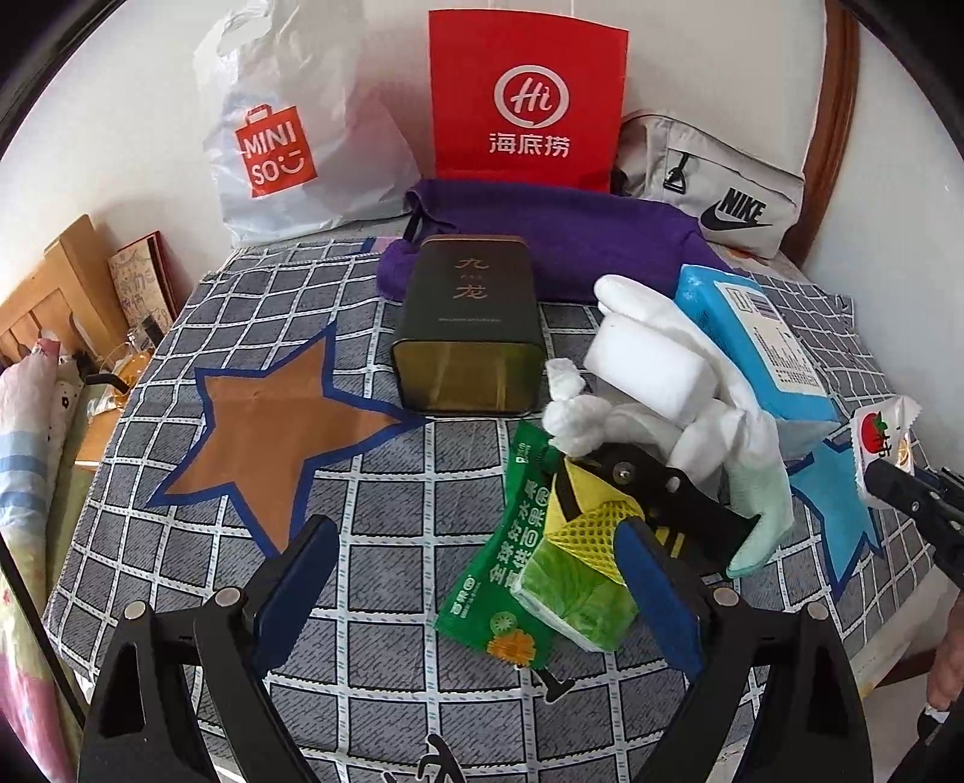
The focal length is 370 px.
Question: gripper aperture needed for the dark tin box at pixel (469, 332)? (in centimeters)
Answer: 7.5 centimeters

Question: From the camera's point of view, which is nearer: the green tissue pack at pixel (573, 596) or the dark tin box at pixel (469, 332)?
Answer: The green tissue pack

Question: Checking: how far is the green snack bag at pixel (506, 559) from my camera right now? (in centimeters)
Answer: 16.9 centimeters

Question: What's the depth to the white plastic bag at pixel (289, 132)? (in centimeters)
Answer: 24.6 centimeters

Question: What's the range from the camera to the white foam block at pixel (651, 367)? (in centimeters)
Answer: 13.6 centimeters

